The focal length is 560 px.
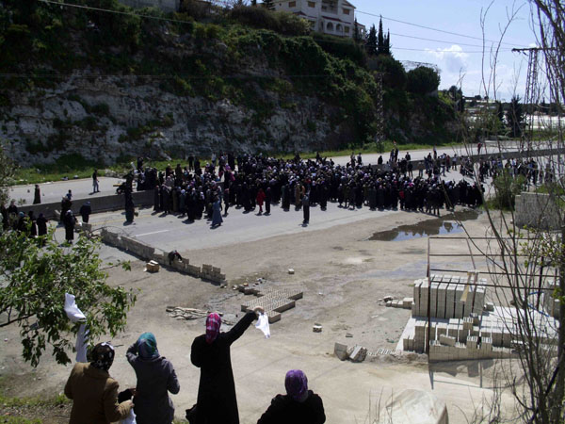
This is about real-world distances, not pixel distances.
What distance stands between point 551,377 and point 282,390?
461cm

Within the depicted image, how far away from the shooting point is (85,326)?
572 centimetres

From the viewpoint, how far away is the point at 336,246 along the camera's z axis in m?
19.9

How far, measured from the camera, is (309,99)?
5538cm

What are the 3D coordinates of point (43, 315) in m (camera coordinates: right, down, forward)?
(-2.42, 1.04, 5.63)

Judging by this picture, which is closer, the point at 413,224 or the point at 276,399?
the point at 276,399

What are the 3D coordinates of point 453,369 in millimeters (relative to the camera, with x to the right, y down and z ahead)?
(2926, 2700, 9523)

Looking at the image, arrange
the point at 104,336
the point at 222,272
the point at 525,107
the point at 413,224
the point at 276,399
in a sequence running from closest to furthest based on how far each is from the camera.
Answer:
the point at 276,399
the point at 525,107
the point at 104,336
the point at 222,272
the point at 413,224

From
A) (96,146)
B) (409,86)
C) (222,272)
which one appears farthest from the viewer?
(409,86)

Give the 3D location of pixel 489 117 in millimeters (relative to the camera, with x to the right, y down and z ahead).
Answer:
(1890, -865, 5086)

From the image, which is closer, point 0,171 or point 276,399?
point 276,399

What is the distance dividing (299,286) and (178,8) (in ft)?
138

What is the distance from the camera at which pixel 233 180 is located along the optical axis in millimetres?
26391

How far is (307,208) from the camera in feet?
76.5

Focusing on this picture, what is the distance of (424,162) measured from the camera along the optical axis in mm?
41875

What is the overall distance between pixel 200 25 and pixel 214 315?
47.4 m

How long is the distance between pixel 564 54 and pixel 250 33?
51.6 m

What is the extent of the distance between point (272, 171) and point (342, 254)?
1052cm

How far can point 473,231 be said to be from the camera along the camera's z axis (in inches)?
890

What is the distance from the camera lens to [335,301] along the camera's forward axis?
13.9 meters

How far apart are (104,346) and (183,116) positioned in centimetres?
4060

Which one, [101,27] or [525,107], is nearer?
[525,107]

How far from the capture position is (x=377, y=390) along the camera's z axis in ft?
27.9
